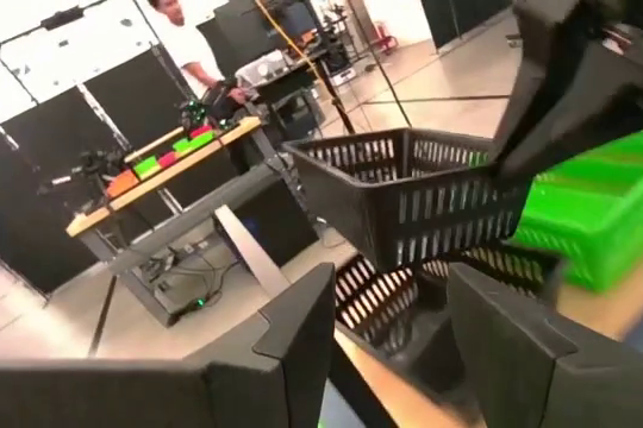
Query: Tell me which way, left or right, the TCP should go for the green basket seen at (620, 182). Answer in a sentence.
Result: With respect to the fingers, the green basket seen at (620, 182) is located on the right.
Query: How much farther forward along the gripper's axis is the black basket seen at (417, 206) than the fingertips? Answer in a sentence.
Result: The gripper's remaining advance to be level with the black basket seen at (417, 206) is 82 mm.
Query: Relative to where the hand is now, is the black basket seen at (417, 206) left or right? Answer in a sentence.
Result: To bring the tool in line with the black basket seen at (417, 206), nudge it right.
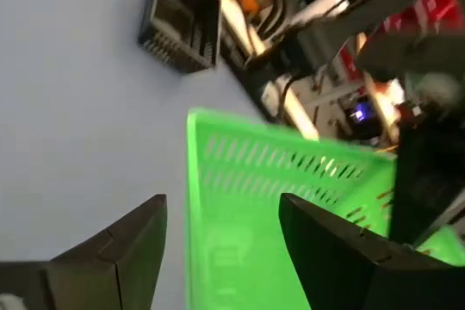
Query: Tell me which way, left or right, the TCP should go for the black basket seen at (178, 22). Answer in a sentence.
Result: With respect to the fingers, the black basket seen at (178, 22) is located on the left.
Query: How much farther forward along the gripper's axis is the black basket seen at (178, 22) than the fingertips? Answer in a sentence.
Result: The gripper's remaining advance to be level with the black basket seen at (178, 22) is 379 mm.
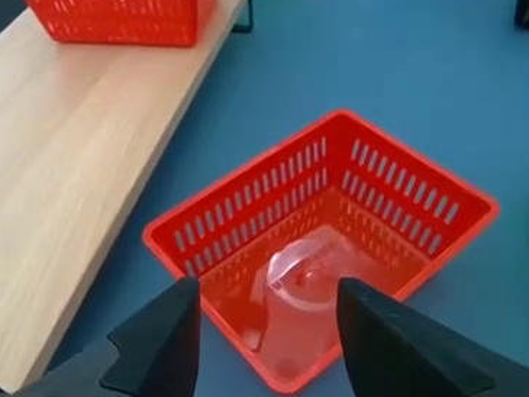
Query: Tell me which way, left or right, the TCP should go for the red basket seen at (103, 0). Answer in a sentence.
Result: With respect to the fingers, the red basket seen at (103, 0) is located on the left.
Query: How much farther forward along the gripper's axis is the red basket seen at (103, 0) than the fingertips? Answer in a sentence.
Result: The gripper's remaining advance to be level with the red basket seen at (103, 0) is 286 mm.
